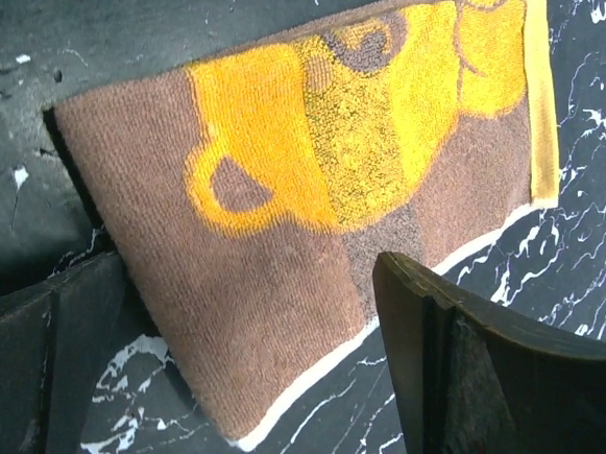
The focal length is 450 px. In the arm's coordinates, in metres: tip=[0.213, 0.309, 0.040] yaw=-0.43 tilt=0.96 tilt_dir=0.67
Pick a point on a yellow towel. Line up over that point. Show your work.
Yellow towel: at (330, 192)
Spot straight below the gripper: (227, 255)
Offset right in the picture ≈ 0.045 m
Offset up in the picture ≈ 0.022 m
Picture right, in the arm's axes = (cos(yaw), sin(yaw)) = (cos(-0.43), sin(-0.43)) = (0.909, -0.417)
Picture up, in the arm's axes = (-sin(yaw), cos(yaw)) = (0.417, 0.909)
Move = offset right × picture right + offset up × picture up = 0.045 × (0.909, -0.417) + 0.022 × (0.417, 0.909) = (0.050, 0.001) m
Target = tip + move = (0.213, 0.309) + (0.050, 0.001) = (0.263, 0.310) m
Distance to move = √(0.050² + 0.001²) = 0.050 m
Lined up to begin with (within 0.02 m)? 0.050 ≥ 0.02, so no
